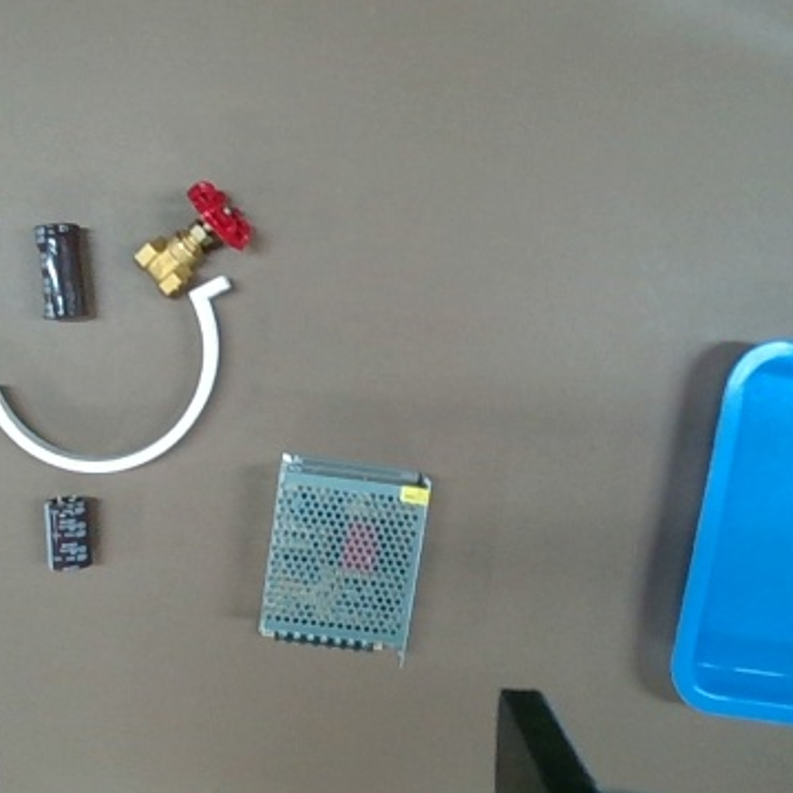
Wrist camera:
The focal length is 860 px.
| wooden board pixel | No wooden board visible. |
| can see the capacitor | Yes. |
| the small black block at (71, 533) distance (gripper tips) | 0.442 metres. |
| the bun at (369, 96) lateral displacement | Not visible. |
